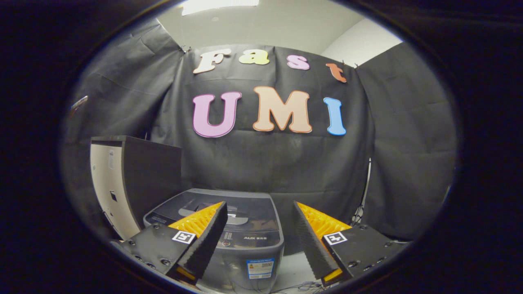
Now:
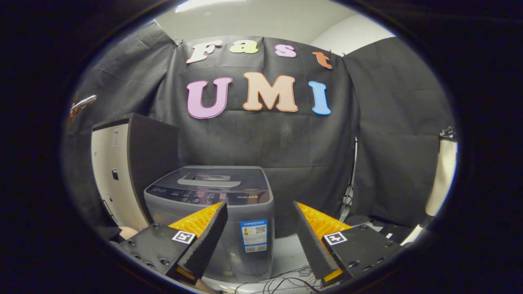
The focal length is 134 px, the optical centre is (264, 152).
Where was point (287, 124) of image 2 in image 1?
[300, 146]
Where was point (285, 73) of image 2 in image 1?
[298, 88]
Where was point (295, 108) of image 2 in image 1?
[309, 129]
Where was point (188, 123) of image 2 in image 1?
[193, 141]
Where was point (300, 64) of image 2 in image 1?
[314, 78]
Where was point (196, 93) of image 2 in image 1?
[202, 108]
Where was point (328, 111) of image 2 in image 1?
[344, 131]
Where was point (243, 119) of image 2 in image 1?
[253, 140]
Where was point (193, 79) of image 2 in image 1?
[200, 92]
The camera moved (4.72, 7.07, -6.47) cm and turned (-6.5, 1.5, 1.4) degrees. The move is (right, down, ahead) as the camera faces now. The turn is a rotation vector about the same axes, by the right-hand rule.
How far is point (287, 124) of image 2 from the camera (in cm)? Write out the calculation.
Same point in image 1: (300, 146)
Lens distortion: small
Corrected for the turn = (300, 146) rotated by (6.5, -1.5, -1.4) degrees = (296, 130)
Parallax in x = 296 - 287 = 9 px, too small to triangulate
Depth ≈ 80.3 cm
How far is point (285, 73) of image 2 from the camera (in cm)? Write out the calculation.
Same point in image 1: (298, 88)
Lens distortion: too large to triangulate
Depth ≈ 77.7 cm
